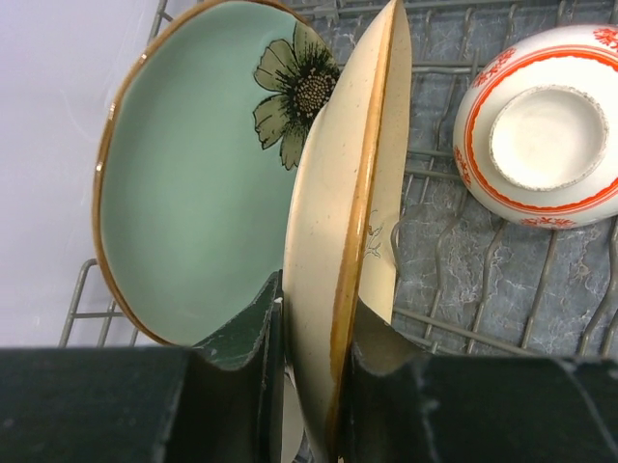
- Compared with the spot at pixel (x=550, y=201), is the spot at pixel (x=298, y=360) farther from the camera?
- Nope.
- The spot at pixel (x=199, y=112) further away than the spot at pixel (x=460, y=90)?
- Nope.
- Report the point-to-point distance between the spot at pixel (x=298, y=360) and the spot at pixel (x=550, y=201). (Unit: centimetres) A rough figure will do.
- 17 cm.
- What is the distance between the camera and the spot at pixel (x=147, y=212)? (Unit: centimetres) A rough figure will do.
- 17 cm.
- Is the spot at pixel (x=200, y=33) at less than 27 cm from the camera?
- Yep.
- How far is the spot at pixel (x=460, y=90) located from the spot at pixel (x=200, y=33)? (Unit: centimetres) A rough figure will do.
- 20 cm.
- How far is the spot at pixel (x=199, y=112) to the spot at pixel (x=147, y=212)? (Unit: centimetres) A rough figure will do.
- 6 cm.
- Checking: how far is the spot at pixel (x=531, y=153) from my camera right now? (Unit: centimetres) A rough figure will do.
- 18 cm.
